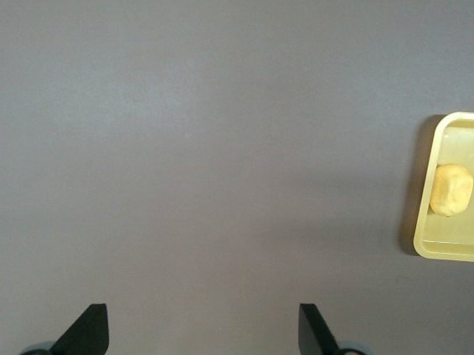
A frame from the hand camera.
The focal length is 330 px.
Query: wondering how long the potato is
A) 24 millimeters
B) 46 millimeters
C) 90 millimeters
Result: C
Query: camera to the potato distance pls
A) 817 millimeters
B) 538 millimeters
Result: B
